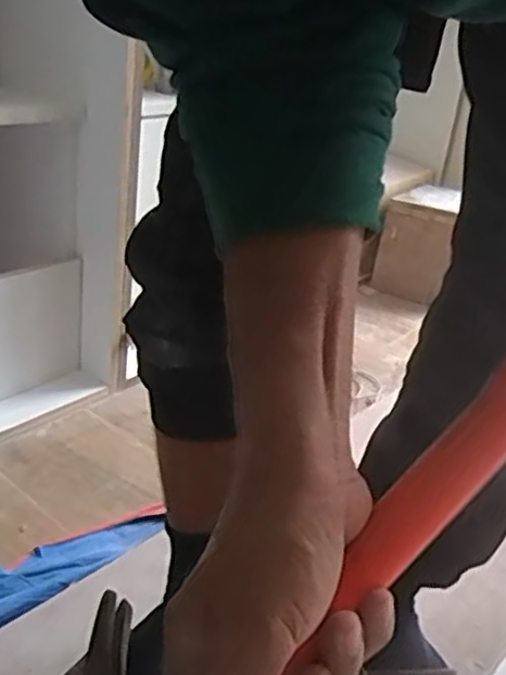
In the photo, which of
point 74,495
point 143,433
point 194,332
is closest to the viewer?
point 194,332

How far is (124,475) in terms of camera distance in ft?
3.274

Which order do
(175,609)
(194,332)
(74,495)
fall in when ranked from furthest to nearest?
(74,495) > (194,332) > (175,609)

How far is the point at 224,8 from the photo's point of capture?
290 millimetres

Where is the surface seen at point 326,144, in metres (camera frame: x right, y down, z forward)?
(0.030, -0.084, 0.310)

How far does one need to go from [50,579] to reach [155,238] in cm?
45.2

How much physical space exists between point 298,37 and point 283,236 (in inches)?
3.28

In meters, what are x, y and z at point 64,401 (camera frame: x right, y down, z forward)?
(-0.306, 0.102, 1.110)

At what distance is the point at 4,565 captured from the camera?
2.699 ft

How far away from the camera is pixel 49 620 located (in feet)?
2.358

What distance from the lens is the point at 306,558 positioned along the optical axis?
0.903 feet

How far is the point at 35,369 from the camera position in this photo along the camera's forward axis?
1.115 meters

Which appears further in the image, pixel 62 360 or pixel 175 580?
pixel 62 360

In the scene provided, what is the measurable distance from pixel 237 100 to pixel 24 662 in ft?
1.914

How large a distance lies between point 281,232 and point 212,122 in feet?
0.196

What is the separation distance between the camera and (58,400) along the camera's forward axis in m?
1.111

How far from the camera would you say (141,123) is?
1.013 metres

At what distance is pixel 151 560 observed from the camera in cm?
81.0

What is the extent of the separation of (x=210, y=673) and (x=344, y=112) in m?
0.238

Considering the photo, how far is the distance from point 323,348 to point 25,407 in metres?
0.879

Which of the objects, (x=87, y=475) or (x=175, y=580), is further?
(x=87, y=475)

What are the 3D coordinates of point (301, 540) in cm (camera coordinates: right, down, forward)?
(1.6, 7.6, 27.6)

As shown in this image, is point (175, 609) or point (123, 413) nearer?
point (175, 609)
